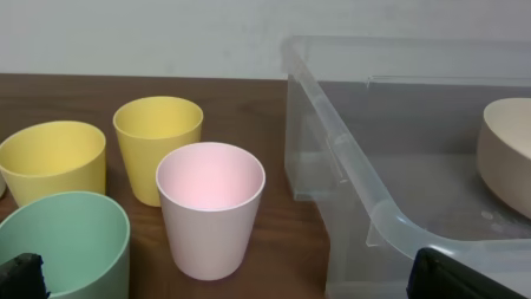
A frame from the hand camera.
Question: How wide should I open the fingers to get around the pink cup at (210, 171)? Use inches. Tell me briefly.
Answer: 2.6 in, roughly.

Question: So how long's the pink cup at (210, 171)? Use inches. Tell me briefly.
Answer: About 3.9 in, I think.

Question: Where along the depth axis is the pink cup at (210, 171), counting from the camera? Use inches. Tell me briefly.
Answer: 12.0 in from the camera.

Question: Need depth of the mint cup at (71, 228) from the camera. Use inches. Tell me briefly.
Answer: Estimated at 10.0 in.

